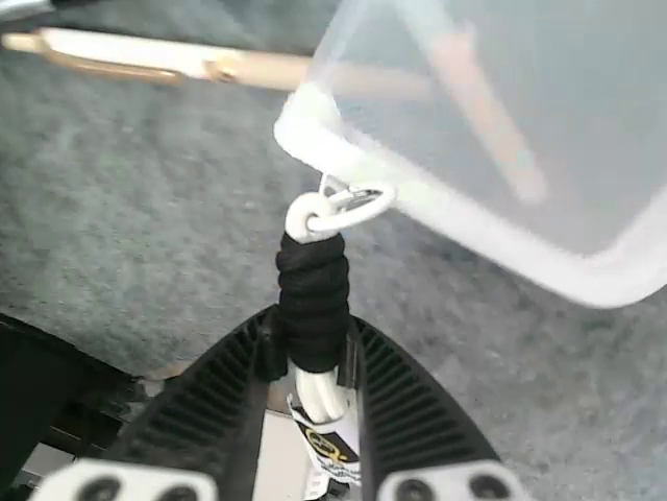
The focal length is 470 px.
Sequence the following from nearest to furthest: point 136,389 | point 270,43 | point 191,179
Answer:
point 270,43 → point 191,179 → point 136,389

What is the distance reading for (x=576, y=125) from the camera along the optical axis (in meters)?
0.169

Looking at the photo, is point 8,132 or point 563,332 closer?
point 8,132

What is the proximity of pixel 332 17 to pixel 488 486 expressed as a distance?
0.143 m

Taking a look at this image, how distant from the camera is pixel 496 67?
0.161 m

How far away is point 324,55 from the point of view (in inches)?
6.36

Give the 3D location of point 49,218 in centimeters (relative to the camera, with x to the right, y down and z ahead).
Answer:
(-12.7, -1.4, 20.3)

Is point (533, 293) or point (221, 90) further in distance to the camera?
point (533, 293)

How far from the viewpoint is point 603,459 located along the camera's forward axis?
26.5 cm

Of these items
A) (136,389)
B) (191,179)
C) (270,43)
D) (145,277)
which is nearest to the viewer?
(270,43)

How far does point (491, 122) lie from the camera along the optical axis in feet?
0.560

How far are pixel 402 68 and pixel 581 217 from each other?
0.092 meters

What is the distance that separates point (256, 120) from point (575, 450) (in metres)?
0.242

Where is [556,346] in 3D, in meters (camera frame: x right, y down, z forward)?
(0.099, 0.045, 0.222)

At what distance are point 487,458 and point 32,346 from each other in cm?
24.2

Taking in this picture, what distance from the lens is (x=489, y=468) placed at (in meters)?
0.077

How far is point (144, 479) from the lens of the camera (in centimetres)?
7.3

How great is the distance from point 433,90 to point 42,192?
164mm

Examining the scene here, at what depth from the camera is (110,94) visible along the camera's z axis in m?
0.174

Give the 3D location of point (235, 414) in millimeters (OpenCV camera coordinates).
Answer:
(-21, 31, 91)

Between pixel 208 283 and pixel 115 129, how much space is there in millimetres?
75

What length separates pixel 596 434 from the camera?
0.832 ft
